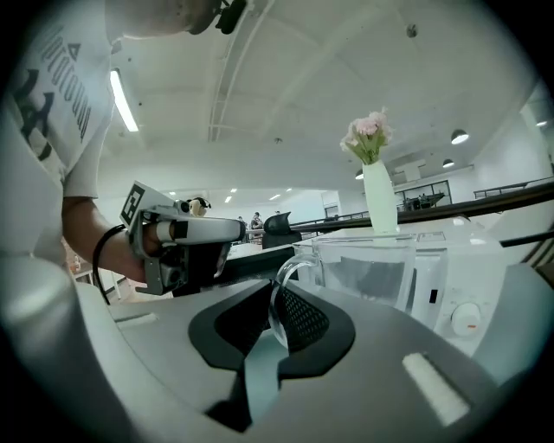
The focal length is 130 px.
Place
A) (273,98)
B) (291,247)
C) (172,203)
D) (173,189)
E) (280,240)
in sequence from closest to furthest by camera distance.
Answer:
(172,203) → (291,247) → (280,240) → (273,98) → (173,189)

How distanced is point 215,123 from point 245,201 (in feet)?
13.11

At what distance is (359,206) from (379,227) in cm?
699.2

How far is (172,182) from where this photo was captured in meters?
2.53

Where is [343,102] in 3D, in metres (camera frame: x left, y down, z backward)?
(-1.497, -2.599, -2.253)

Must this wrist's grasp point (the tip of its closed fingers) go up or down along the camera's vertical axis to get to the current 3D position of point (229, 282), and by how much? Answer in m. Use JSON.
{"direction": "down", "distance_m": 0.118}

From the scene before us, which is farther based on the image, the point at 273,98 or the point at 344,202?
the point at 344,202

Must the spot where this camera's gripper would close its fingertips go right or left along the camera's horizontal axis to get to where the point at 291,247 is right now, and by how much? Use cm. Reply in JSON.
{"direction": "right", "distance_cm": 4.5}

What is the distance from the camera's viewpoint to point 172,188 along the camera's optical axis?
8.336 feet

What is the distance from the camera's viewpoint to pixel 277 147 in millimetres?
3593

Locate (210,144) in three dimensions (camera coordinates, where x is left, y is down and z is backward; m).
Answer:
(1.685, -1.783, -2.850)

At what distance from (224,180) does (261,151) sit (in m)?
1.31

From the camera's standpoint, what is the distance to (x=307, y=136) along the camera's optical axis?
11.215 feet

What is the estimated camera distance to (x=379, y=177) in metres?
0.27

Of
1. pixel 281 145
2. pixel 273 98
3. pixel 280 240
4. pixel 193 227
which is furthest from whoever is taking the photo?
pixel 281 145

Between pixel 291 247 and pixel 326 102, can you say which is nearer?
pixel 291 247

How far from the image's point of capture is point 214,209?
5.66 meters

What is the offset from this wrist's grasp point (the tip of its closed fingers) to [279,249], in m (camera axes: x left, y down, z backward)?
(-0.011, 0.041, -0.249)

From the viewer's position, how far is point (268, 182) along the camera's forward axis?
364.0 centimetres

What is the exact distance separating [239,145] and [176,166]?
1667 mm

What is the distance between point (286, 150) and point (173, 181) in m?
3.16

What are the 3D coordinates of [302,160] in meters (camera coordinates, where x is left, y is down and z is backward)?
(-0.796, -1.789, -4.007)

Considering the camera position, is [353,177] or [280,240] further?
[353,177]

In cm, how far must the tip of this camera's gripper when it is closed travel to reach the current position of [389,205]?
32.7

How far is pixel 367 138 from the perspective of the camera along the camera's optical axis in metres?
0.24

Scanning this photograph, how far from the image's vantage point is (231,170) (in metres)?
3.13

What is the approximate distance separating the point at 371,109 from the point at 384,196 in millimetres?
3961
